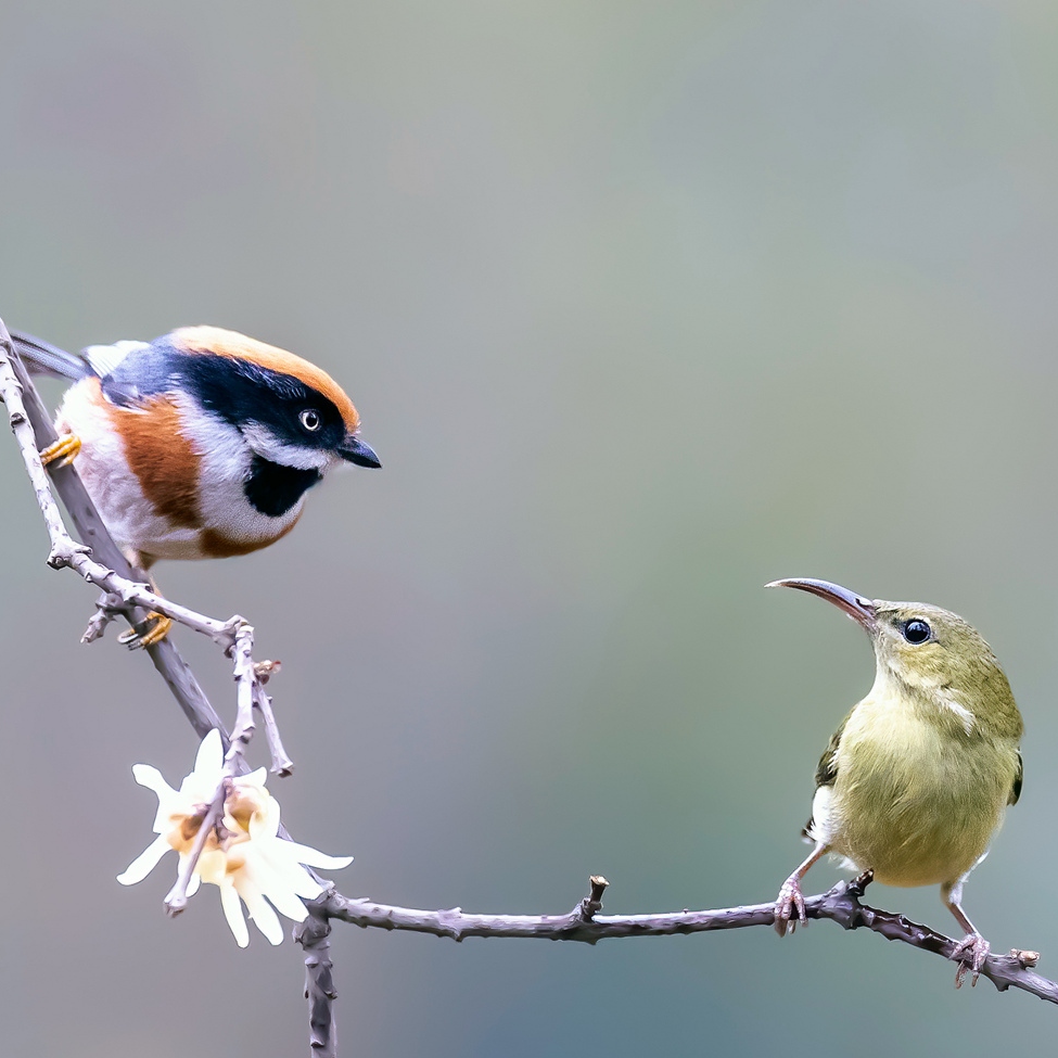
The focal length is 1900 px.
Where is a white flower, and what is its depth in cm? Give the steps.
Position in the image: (233, 845)
Endpoints: (140, 764), (304, 913)
Span in pixels = √((304 - 140)² + (913 - 764)²) = 222 px
Actual span ≈ 3.6 cm
Distance from the camera = focal length × actual span / span in pixels = 1900 × 3.6 / 222 = 30.8 cm
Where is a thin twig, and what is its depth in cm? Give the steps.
Position in the image: (226, 769)
Endpoints: (183, 910), (250, 625)
Span in pixels = √((250 - 183)² + (910 - 625)²) = 293 px
Actual span ≈ 4.5 cm
Distance from the camera = focal length × actual span / span in pixels = 1900 × 4.5 / 293 = 29.2 cm
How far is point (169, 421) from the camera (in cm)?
45.3
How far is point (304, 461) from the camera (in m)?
0.46
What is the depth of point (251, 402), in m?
0.45
